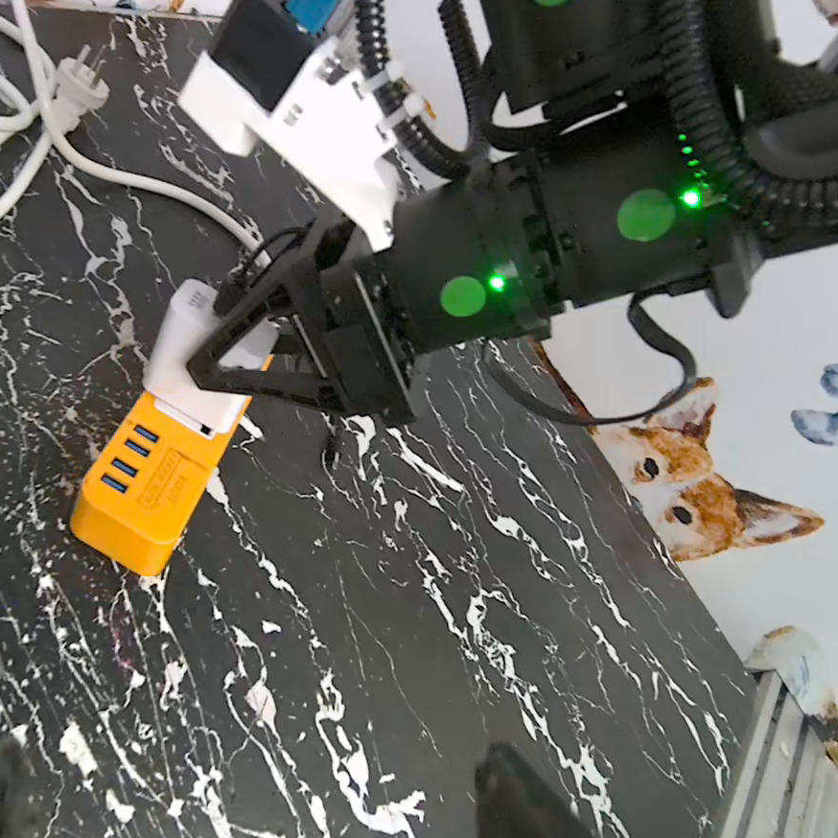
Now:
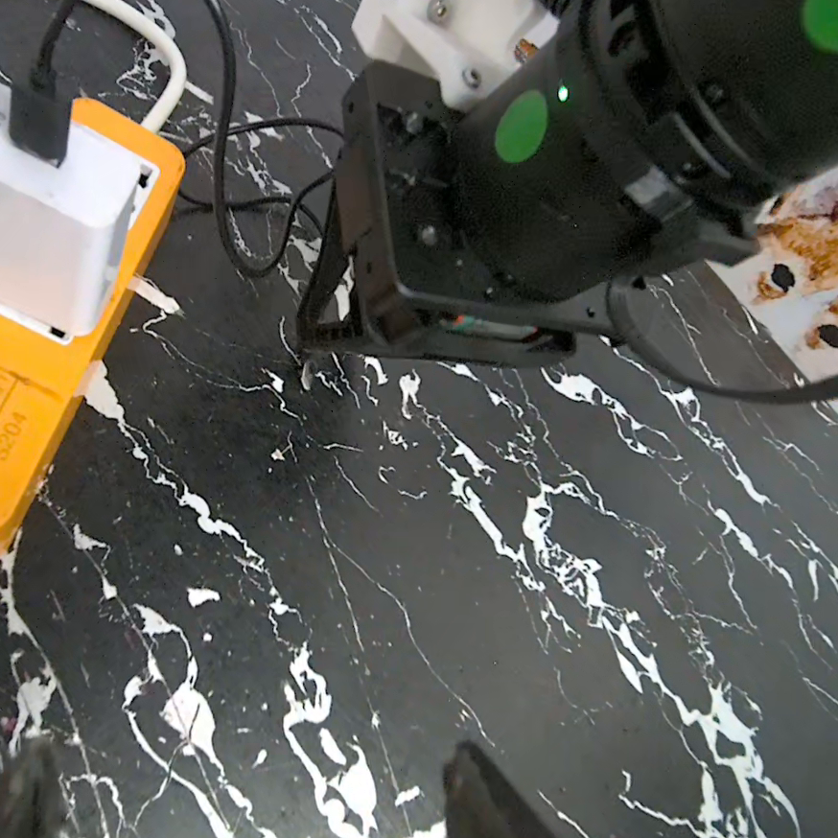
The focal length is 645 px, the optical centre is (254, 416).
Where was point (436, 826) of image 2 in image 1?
[405, 802]
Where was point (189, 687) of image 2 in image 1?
[261, 684]
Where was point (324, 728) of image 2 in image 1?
[339, 725]
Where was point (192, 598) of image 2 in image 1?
[265, 628]
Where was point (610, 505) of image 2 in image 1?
[523, 611]
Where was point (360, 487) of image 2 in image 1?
[367, 572]
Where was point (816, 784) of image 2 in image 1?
[645, 824]
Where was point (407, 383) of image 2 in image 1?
[400, 506]
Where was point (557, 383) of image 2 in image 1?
[494, 520]
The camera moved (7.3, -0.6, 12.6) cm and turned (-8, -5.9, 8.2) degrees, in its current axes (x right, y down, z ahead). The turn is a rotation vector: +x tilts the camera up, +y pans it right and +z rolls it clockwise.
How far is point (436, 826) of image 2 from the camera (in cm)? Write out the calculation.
Same point in image 1: (405, 802)
Lens distortion: small, but non-square pixels can throw off triangulation
Depth by eye ≈ 21.7 cm
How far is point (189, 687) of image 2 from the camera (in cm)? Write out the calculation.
Same point in image 1: (261, 684)
Lens distortion: small, but non-square pixels can throw off triangulation
Depth by eye ≈ 20.7 cm
